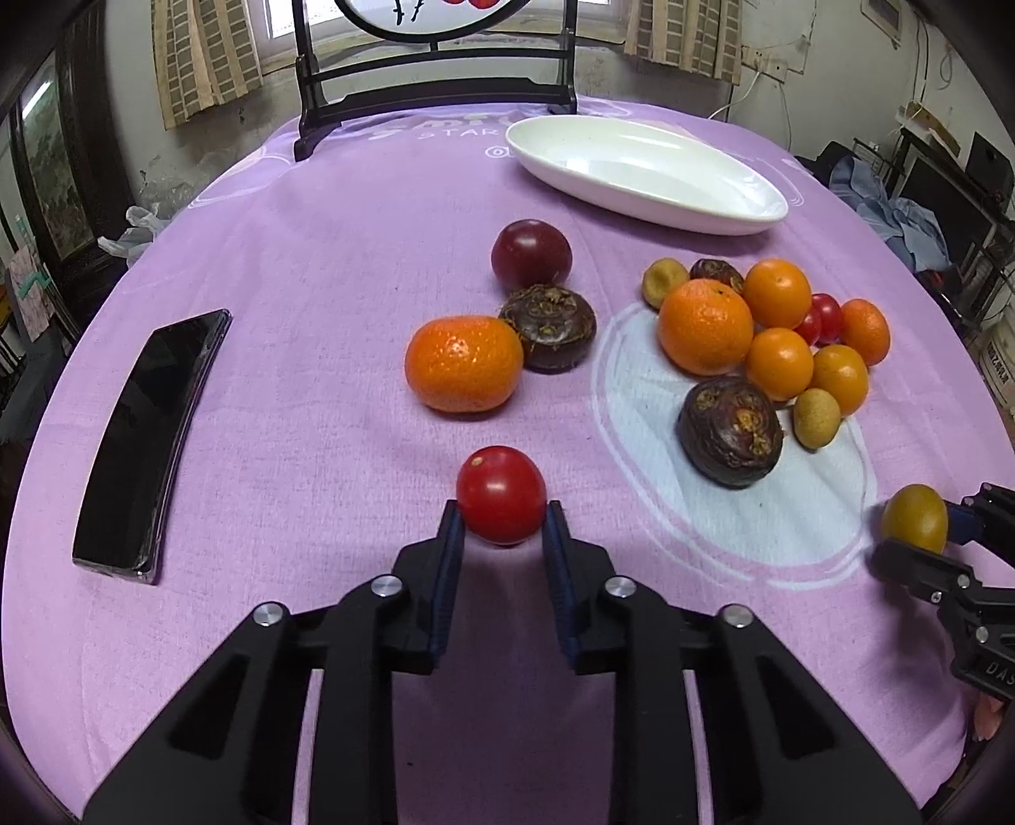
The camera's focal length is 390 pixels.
Question: If the arm slides the black phone to the left in the image, does that move it toward or away from the red tomato near column 502, row 491? Return JSON.
Answer: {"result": "away from"}

Question: Panning which way, left or right, would bring the black phone through the centre of the view before it exits? Return JSON.
Answer: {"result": "left"}

Question: Is the dark fruit near column 727, row 425 closer to the right or left edge of the photo? Return JSON.
Answer: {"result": "right"}

Question: A caption banner slides in from one edge of the photo. From which edge, top or bottom, must it come to cover the red tomato near column 502, row 491 before the black phone? Return JSON.
Answer: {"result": "bottom"}

Question: To make 'the black phone is ___ the camera than the red tomato near column 502, row 491' false, which would you put in the blank, farther from or closer to? Return JSON.
Answer: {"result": "closer to"}

